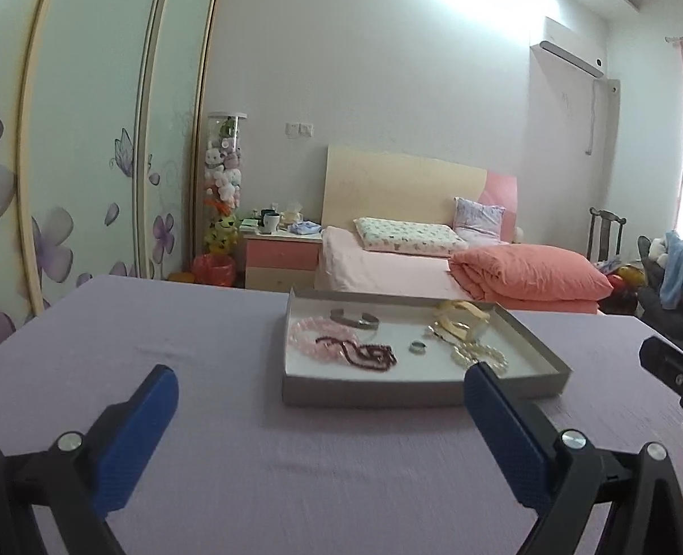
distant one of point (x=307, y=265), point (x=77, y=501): Point (x=307, y=265).
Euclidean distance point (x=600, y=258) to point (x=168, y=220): 314 cm.
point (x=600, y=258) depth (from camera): 226 cm.
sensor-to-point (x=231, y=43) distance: 188 cm.
